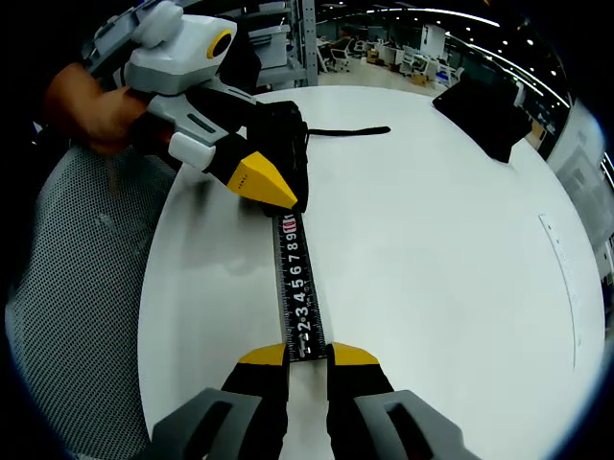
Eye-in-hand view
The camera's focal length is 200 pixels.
Teleop here, how wide is the tape measure seen at x=305, y=342 so I can set the jaws, in inches?
Answer: Around 1 inch across.
Estimate how far from the lens the tape measure seen at x=305, y=342 is. In inches, please.
Answer: It's 4 inches away.
